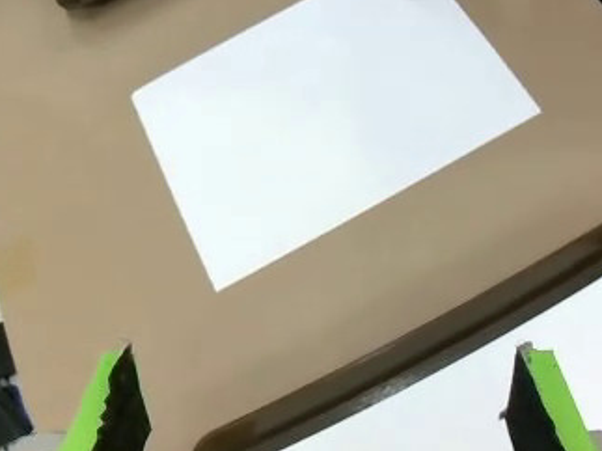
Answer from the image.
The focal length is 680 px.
- How far from the camera would you say the spot at pixel 239,4 is in inches?
- About 21.4 inches
- Report the depth value at the spot at pixel 269,103. Give it in inches.
- About 20.0 inches
- Tell me how far it is between the spot at pixel 269,103 and the spot at pixel 282,403. Give it in inches.
- About 8.7 inches
- Give the depth of the spot at pixel 239,166 relative to the camera. Give it in inches.
- About 19.6 inches
- What's the 3D distance the spot at pixel 239,166 to the spot at pixel 239,4 in inches?
- About 5.8 inches
